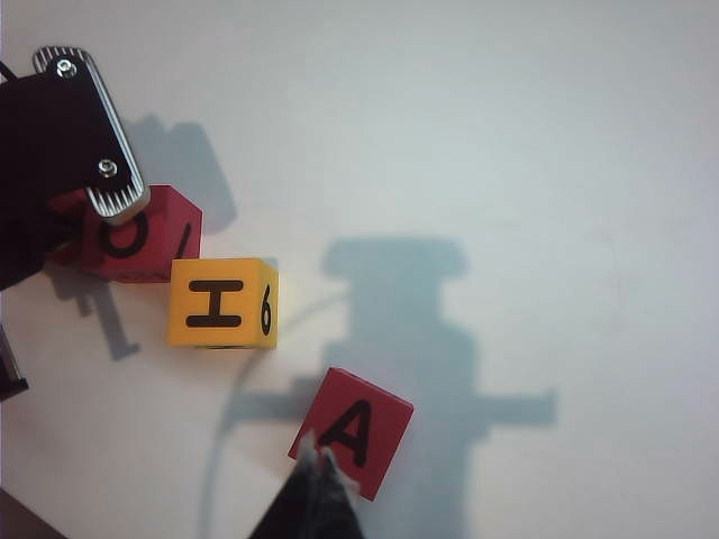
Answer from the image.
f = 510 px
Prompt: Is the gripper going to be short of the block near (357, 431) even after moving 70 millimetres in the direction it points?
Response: yes

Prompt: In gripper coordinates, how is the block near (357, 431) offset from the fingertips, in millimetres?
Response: 2 millimetres to the right, 132 millimetres down, 122 millimetres forward

